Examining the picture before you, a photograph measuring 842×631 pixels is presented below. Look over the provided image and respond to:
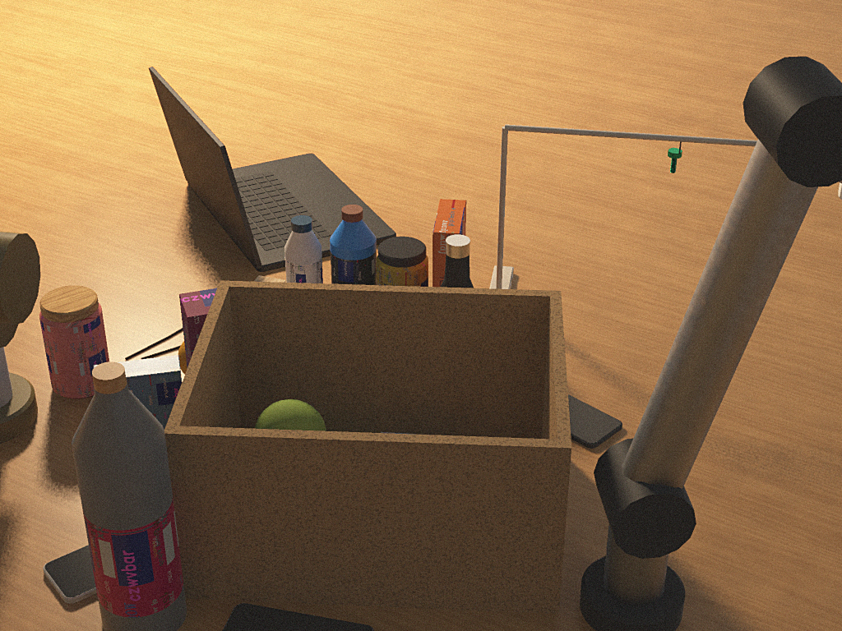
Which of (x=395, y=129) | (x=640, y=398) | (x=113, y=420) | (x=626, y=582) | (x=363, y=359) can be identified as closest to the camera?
(x=113, y=420)

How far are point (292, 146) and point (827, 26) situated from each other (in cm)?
132.4

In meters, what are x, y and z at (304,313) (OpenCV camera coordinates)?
(-0.137, -0.002, 1.547)

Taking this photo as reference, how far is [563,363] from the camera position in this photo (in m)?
1.397

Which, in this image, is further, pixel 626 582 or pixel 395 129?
pixel 395 129

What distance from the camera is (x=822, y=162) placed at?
3.550 ft

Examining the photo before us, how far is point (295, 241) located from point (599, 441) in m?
0.521

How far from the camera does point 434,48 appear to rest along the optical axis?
2831 millimetres

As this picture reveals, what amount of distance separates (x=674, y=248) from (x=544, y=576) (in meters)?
0.849

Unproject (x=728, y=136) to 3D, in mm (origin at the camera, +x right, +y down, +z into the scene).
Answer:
(572, -332, 2438)

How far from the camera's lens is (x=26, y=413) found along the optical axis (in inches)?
64.92

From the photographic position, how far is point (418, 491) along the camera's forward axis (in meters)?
1.310

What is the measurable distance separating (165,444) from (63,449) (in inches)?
16.03

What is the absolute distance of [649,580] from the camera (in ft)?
4.365

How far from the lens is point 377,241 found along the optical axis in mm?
2073

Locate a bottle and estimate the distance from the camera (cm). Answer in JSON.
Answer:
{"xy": [128, 508], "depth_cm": 125.4}

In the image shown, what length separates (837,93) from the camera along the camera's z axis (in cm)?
105.6

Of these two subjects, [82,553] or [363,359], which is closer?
[82,553]
